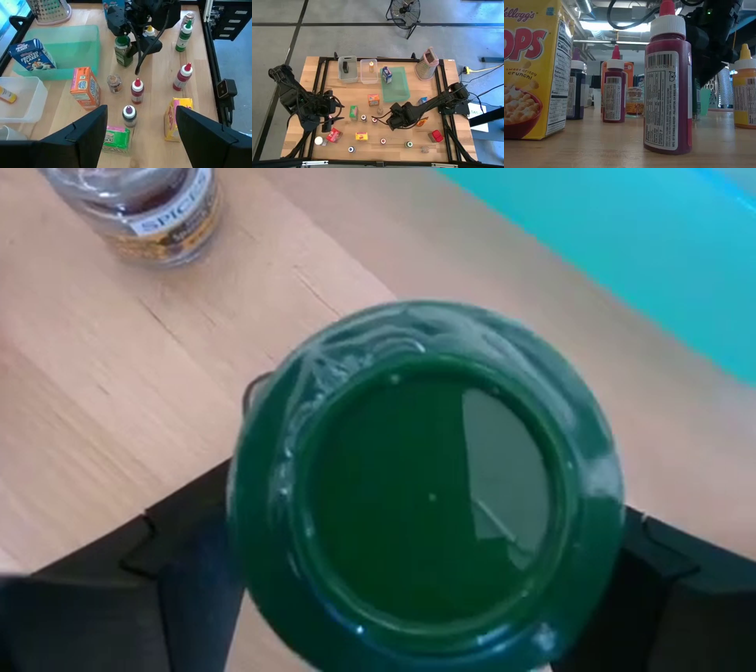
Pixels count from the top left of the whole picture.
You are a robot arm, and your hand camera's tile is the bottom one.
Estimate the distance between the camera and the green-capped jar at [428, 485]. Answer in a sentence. From the viewpoint of this photo, the green-capped jar at [428, 485] is 2.5 inches away.
